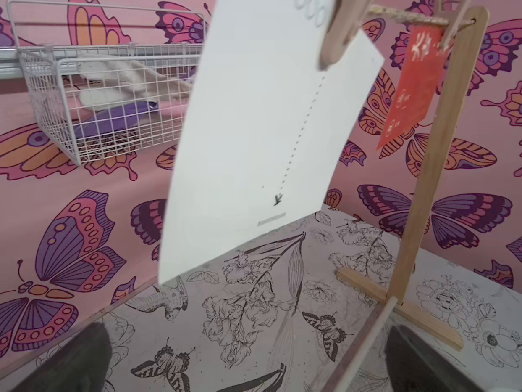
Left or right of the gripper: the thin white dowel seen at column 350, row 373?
Right
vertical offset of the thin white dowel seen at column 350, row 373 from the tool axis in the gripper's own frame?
33.2cm down
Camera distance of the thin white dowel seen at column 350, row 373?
About 41.1cm
